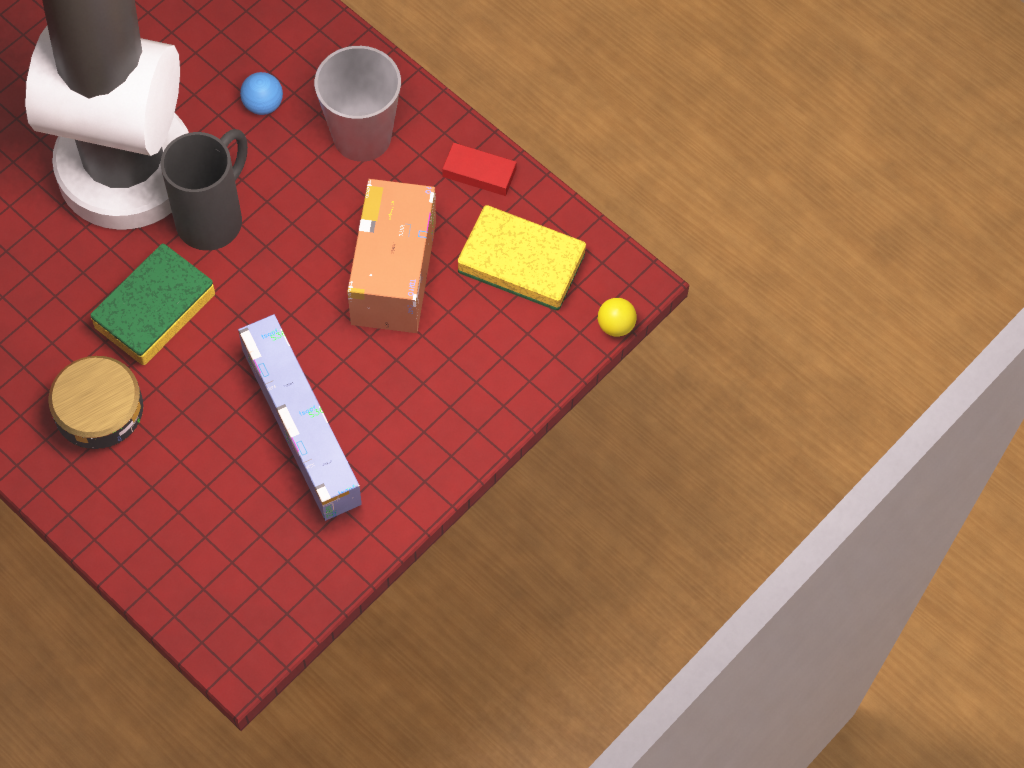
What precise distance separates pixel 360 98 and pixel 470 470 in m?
0.41

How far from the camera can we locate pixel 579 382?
206.2 cm

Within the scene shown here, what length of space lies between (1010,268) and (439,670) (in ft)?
3.15

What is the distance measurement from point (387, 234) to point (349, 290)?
2.75 inches

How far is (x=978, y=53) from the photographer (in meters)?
3.07

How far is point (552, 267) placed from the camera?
2.09 metres

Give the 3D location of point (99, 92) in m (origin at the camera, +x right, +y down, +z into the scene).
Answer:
(-0.377, -0.267, 1.959)

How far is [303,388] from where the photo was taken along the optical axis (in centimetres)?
200.1

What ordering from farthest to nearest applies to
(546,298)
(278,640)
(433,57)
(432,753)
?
(433,57) → (432,753) → (546,298) → (278,640)

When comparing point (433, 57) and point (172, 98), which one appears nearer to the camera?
point (172, 98)

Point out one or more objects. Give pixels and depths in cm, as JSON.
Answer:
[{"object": "sponge", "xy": [521, 257], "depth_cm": 209.1}, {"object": "mug", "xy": [213, 204], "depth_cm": 204.1}]

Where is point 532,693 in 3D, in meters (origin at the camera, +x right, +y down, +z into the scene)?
(0.025, 0.383, 2.650)

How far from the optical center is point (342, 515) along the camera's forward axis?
2.00 metres

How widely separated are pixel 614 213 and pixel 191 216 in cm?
99.7

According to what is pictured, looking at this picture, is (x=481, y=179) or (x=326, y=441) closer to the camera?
(x=326, y=441)

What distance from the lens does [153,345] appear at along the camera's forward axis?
2.05m

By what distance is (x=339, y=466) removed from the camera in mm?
1968

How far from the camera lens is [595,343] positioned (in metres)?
2.08
